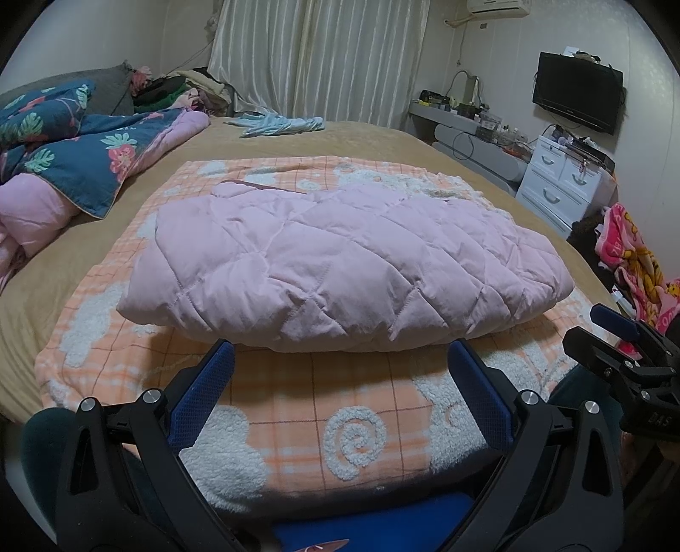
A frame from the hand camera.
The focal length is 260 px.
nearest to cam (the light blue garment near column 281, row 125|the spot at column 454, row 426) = spot at column 454, row 426
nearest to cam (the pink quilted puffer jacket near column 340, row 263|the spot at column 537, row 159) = pink quilted puffer jacket near column 340, row 263
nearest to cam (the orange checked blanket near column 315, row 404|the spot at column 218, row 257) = spot at column 218, row 257
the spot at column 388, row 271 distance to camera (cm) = 22.9
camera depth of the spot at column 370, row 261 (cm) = 23.0
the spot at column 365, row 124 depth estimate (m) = 1.676
